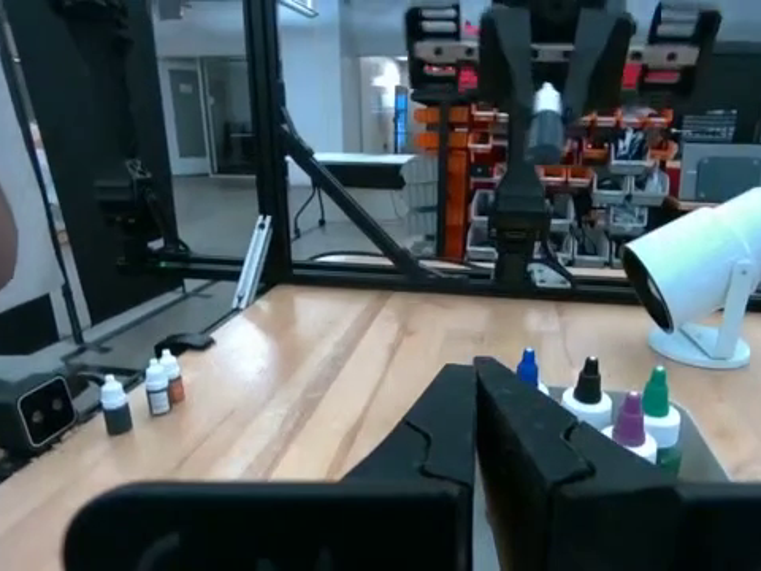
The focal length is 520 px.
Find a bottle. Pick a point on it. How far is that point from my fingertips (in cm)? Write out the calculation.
Where the fingertips would meet: pixel (471, 376), depth ≈ 10.9 cm
Bottle: pixel (111, 390), depth ≈ 41.0 cm
Forward = object depth − fingertip depth = 41.0 − 10.9 = 30.1 cm
Right of the fingertips ≈ -25.9 cm
Down from the fingertips ≈ 6.4 cm
Distance = √(forward² + right² + down²) = √(30.1² + (-25.9)² + 6.4²) = 40.2 cm
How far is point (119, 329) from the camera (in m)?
2.750
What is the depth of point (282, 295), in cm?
75.1
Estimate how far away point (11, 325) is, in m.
2.151
